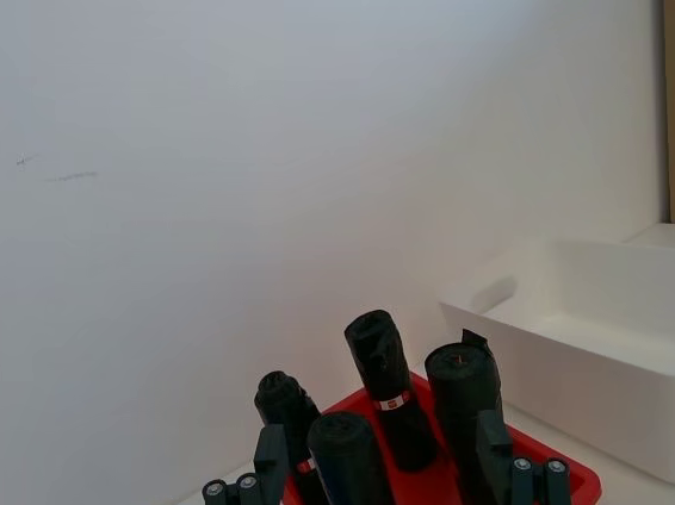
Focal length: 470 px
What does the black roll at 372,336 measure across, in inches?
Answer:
1.5in
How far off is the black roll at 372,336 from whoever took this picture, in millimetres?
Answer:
390mm
